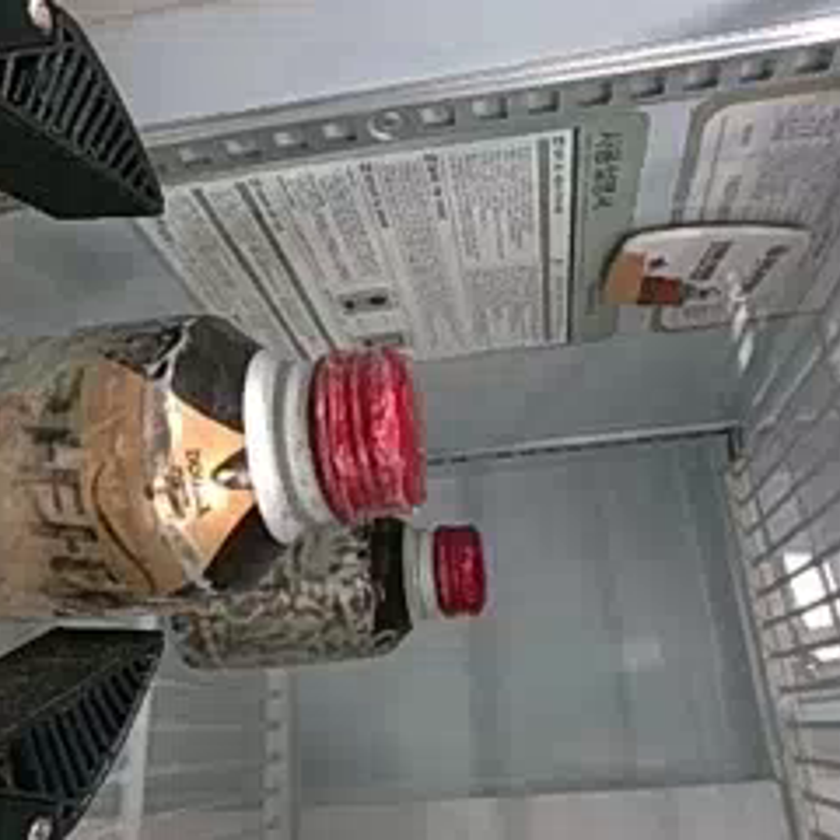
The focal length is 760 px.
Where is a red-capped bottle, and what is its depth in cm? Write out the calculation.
Pixel: (379, 579)
Edges: (174, 626), (484, 568)
Span in the image = sqrt((484 - 174)^2 + (626 - 568)^2) = 315 px
Real span ≈ 12.6 cm
Distance from the camera = focal length * real span / span in the image = 760 * 12.6 / 315 = 30.4 cm
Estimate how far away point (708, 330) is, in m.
0.329
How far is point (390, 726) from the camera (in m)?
0.445
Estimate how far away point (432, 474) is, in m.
0.486
